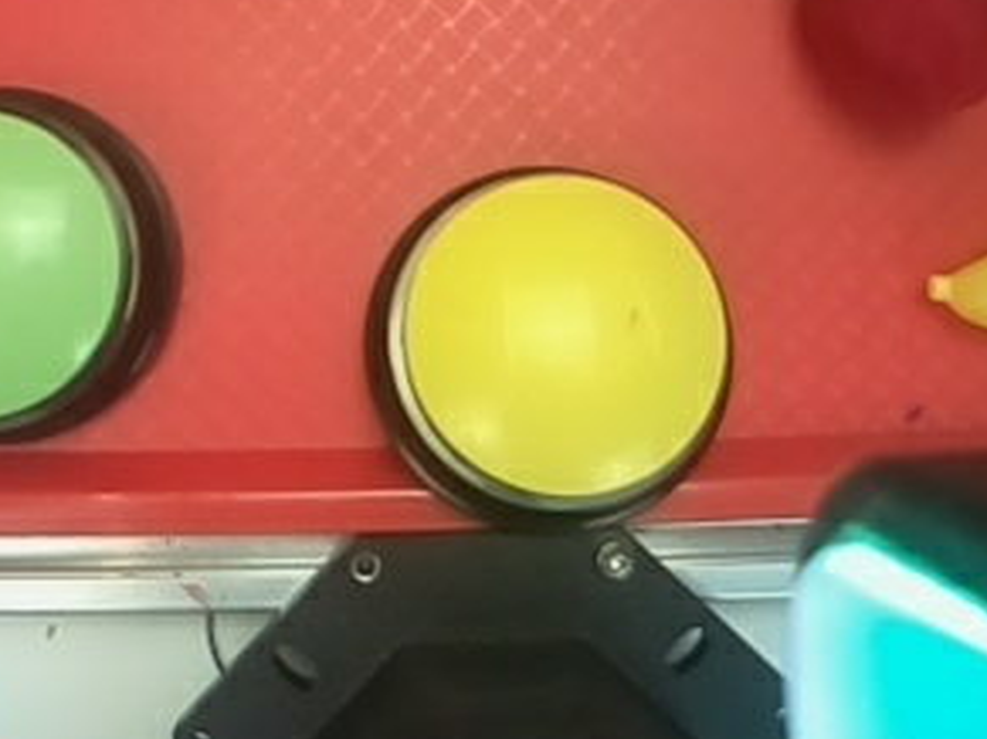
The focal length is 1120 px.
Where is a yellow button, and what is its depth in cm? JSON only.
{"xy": [564, 333], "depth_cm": 24.2}
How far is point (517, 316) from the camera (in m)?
0.244
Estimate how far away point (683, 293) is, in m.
0.246
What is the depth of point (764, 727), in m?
0.264
